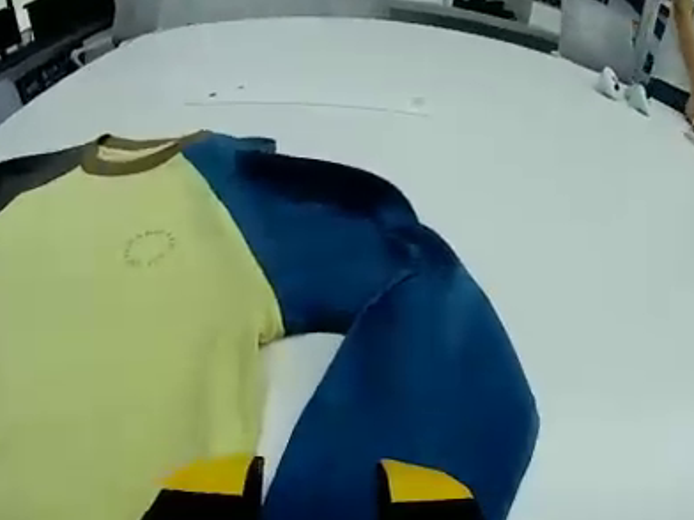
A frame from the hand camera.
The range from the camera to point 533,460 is 13.3 centimetres.
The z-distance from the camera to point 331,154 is 28.8 centimetres.
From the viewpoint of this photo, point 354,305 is 17.8 centimetres away.
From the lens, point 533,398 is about 14.6 centimetres away.
